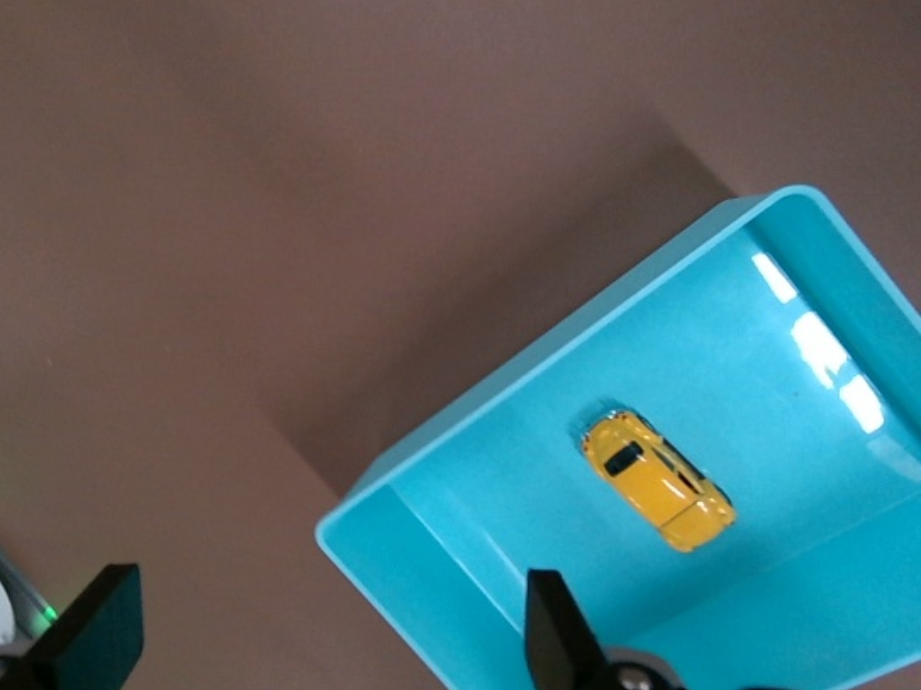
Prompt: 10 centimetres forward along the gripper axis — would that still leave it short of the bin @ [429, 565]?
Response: yes

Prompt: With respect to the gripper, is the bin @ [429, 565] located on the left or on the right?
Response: right

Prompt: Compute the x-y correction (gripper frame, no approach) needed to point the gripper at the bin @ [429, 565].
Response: right: 4.7 centimetres, down: 13.0 centimetres

